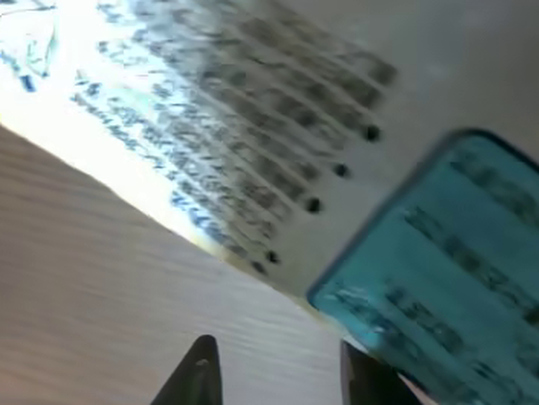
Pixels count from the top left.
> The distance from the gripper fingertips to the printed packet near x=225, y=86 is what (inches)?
2.1
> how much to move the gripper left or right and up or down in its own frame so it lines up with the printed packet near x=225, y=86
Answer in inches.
0.3 left; 2.0 up
